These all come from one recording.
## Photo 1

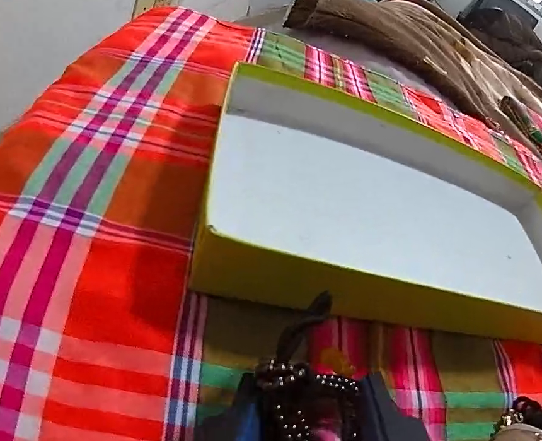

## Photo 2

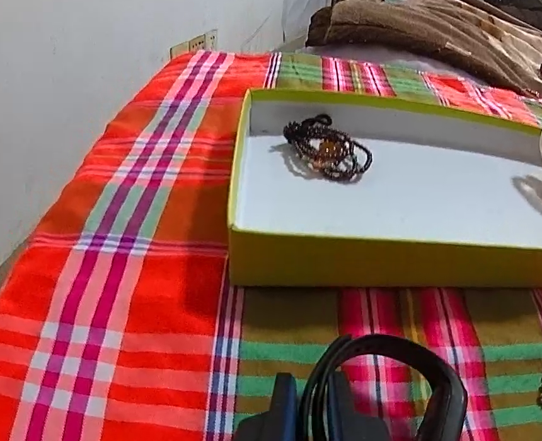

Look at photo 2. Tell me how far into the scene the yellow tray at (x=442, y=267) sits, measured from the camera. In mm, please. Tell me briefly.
159 millimeters, roughly.
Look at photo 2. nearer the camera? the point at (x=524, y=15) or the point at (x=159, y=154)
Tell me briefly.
The point at (x=159, y=154), it seems.
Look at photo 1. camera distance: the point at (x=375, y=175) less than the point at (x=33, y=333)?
Nope
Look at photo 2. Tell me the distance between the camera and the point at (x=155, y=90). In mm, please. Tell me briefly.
The depth is 334 millimeters.
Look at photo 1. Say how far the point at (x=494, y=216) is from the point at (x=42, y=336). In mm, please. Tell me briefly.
Straight line: 309 millimeters.
